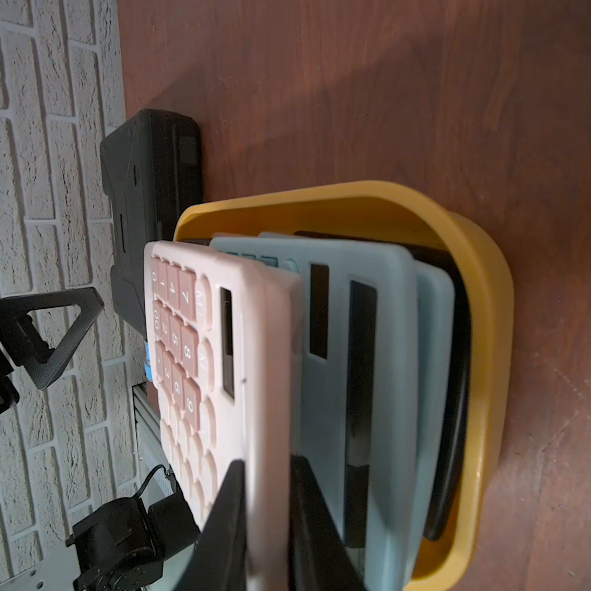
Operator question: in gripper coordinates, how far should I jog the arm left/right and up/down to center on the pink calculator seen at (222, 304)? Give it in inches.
left: 0.6; up: 1.5
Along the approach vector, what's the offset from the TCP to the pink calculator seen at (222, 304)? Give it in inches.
1.2
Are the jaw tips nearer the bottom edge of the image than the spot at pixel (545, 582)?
no
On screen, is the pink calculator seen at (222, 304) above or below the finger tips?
above
